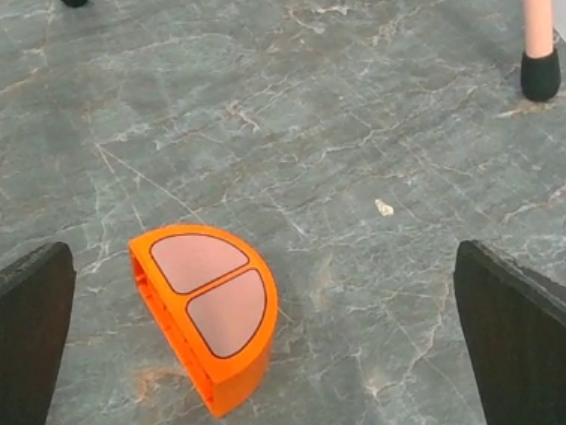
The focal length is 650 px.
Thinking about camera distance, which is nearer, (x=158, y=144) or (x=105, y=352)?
(x=105, y=352)

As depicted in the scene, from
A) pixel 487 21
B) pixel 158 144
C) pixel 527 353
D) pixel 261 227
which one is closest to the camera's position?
pixel 527 353

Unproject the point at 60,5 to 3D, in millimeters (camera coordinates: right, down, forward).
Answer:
(-128, -120, 365)

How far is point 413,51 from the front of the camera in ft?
1.193

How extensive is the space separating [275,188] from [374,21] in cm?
14.3

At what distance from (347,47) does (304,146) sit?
8.3 cm

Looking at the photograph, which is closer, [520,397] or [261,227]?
[520,397]

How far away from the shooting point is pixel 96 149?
0.986 feet

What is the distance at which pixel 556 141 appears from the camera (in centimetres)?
32.9

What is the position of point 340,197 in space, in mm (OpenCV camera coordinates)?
(26, -7, 295)

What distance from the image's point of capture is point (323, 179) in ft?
0.985

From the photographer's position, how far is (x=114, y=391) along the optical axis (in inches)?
9.15

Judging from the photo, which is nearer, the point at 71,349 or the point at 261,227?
the point at 71,349

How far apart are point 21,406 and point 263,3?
0.309 meters

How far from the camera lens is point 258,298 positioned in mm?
224

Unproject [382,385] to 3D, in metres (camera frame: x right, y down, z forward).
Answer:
(0.036, 0.063, 0.243)

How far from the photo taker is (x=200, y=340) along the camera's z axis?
213 mm

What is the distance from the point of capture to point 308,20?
0.374 meters

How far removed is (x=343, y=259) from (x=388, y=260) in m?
0.019

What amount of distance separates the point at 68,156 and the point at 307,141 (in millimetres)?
113

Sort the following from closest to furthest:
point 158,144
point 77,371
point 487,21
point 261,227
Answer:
point 77,371 → point 261,227 → point 158,144 → point 487,21

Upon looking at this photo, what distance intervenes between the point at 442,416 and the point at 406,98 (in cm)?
16.9

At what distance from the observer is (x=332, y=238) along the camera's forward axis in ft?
0.922
